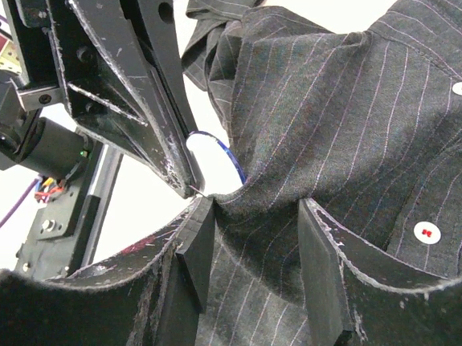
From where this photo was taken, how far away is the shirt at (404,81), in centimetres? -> 18.1 cm.
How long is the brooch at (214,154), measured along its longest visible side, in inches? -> 1.1 in.
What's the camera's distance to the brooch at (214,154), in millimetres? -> 142 mm.
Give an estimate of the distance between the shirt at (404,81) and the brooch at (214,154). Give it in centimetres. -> 10.9 cm.
